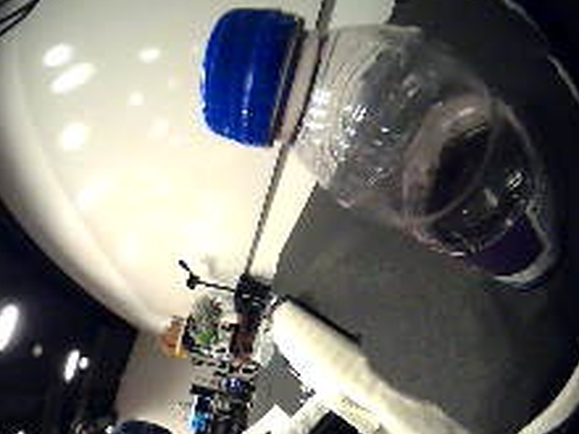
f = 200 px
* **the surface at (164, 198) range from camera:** 86.4cm
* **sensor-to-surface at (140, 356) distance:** 422.6cm
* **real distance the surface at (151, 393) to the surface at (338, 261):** 710.5cm
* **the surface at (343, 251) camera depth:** 38.4cm
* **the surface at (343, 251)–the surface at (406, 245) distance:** 16.5cm
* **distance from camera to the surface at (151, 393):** 348.6cm
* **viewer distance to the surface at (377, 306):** 23.5cm
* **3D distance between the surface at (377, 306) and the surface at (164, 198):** 97.9cm
